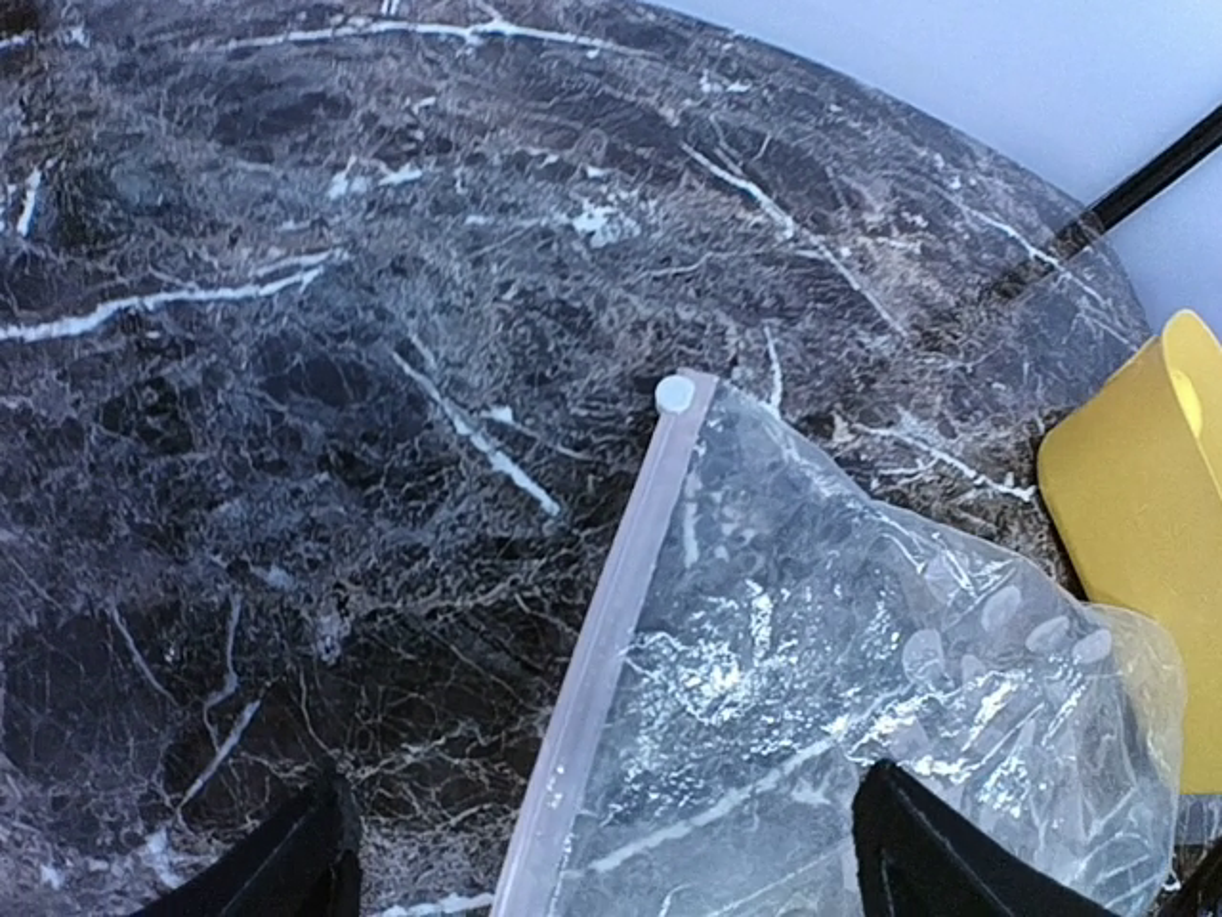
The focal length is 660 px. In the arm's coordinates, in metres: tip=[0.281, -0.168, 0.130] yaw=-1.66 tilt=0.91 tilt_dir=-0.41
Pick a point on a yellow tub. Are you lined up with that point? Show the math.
Yellow tub: at (1131, 467)
Where the gripper would land if it went straight down: (473, 773)
Offset right in the picture ~ 0.320 m
Offset up in the picture ~ 0.117 m
Picture right, in the arm's axes = (cos(yaw), sin(yaw)) = (cos(-1.66), sin(-1.66)) = (-0.089, -0.996)
Picture up, in the arm's axes = (-sin(yaw), cos(yaw)) = (0.996, -0.089)
Move = offset right * picture right + offset up * picture up = 0.320 * (-0.089, -0.996) + 0.117 * (0.996, -0.089) = (0.088, -0.329) m
Target = tip + move = (0.281, -0.168) + (0.088, -0.329) = (0.369, -0.497) m
Length of the move = sqrt(0.088**2 + (-0.329)**2) = 0.341 m
Lined up (within 0.02 m)? 0.341 >= 0.02, so no
